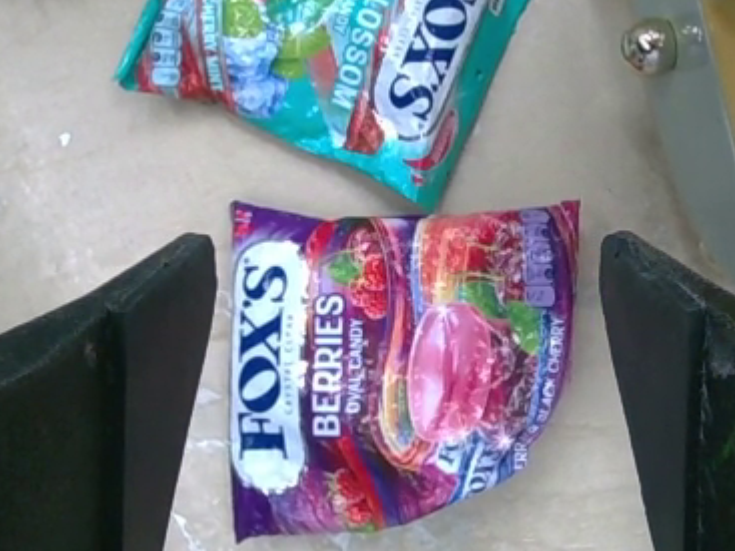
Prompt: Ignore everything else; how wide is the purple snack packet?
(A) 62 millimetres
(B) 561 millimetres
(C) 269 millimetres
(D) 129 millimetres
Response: D

